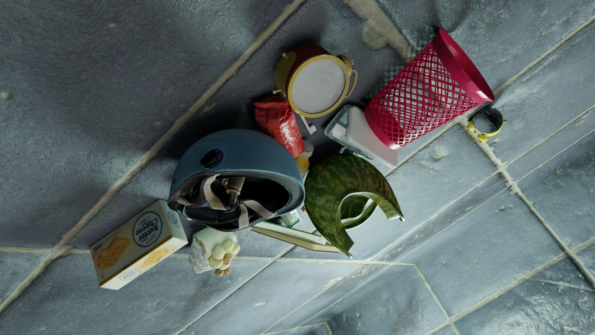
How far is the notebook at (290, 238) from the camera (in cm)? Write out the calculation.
Edges: (252, 227), (338, 249)
True size ≈ 26.1 cm
Size in the image = √((338 − 252)² + (249 − 227)²) = 89 px
Focal length ≈ 430 px
Depth = focal length × true size ÷ size in the image = 430 × 26.1 ÷ 89 = 126.1 cm
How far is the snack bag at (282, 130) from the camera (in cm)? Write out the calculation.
Edges: (265, 98), (298, 156)
True size ≈ 13.4 cm
Size in the image = √((298 − 265)² + (156 − 98)²) = 67 px
Depth = focal length × true size ÷ size in the image = 430 × 13.4 ÷ 67 = 86.0 cm
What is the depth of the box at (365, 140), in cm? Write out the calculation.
Edges: (328, 124), (397, 162)
True size ≈ 18.5 cm
Size in the image = √((397 − 328)² + (162 − 124)²) = 79 px
Depth = focal length × true size ÷ size in the image = 430 × 18.5 ÷ 79 = 100.7 cm
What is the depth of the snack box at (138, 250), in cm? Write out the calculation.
Edges: (95, 273), (179, 217)
True size ≈ 22.4 cm
Size in the image = √((179 − 95)² + (273 − 217)²) = 101 px
Depth = focal length × true size ÷ size in the image = 430 × 22.4 ÷ 101 = 95.4 cm
